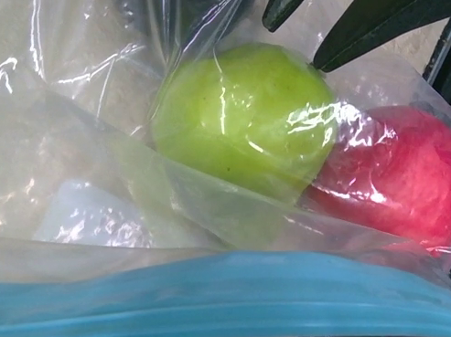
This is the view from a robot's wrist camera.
**In a copy of this image mirrored left-to-right, is the light teal zip strip to the right or left of the red apple?**
Right.

**Using a camera frame where z increases straight out from the lens, is the z value of the green pear larger than that of the light teal zip strip?**
Yes.

**A horizontal line sweeps down the photo from the top edge. Which of the red apple or the light teal zip strip does it touch first?**
The red apple.

**From the camera's own point of view, is the red apple toward its right or left?**
Right.

**If the two objects were slid sideways until they lined up along the camera's line of sight, which would block the other from view, the light teal zip strip or the green pear?**
The light teal zip strip.

**Which would be the incorrect pick if the instruction was 'take the one on the left in this view', the green pear or the light teal zip strip?**
The green pear.

